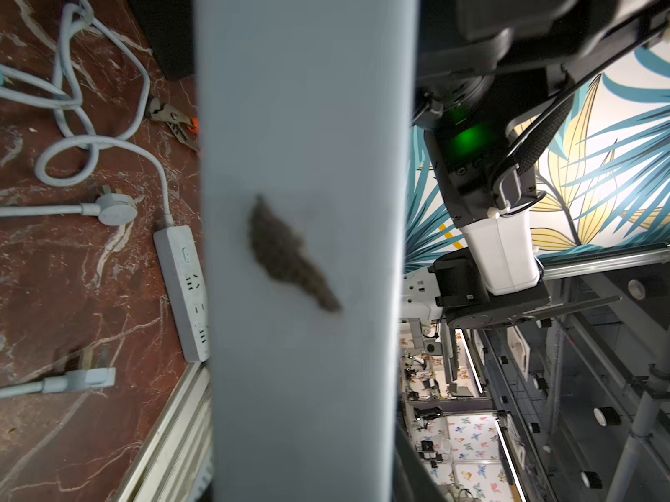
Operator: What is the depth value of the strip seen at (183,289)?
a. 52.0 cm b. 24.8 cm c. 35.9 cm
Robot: c. 35.9 cm
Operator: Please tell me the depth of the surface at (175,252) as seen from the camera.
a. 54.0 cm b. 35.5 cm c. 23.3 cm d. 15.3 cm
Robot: b. 35.5 cm
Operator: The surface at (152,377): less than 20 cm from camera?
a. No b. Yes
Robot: a. No
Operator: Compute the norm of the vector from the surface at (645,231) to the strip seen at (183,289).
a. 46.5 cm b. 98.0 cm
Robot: b. 98.0 cm
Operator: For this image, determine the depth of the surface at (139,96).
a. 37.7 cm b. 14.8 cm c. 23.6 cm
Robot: a. 37.7 cm
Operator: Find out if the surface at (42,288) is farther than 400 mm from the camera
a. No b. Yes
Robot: a. No
